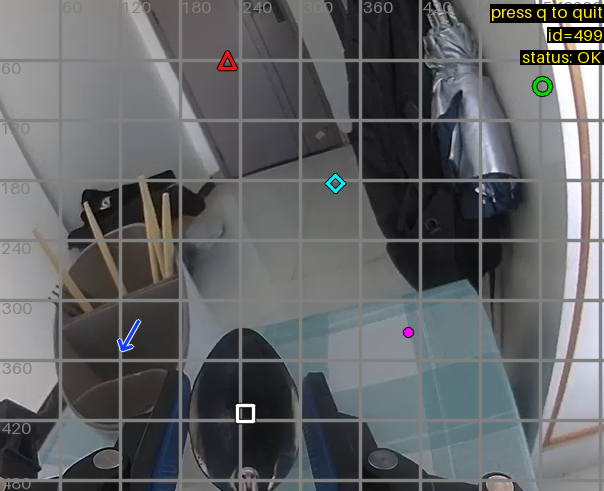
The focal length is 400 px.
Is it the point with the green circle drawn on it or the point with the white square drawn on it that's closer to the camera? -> The point with the white square drawn on it.
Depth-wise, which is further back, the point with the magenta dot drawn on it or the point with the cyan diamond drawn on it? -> The point with the cyan diamond drawn on it.
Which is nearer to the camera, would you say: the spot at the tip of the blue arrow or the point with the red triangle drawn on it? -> The spot at the tip of the blue arrow.
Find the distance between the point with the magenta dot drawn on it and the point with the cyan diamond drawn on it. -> About 65.8 in.
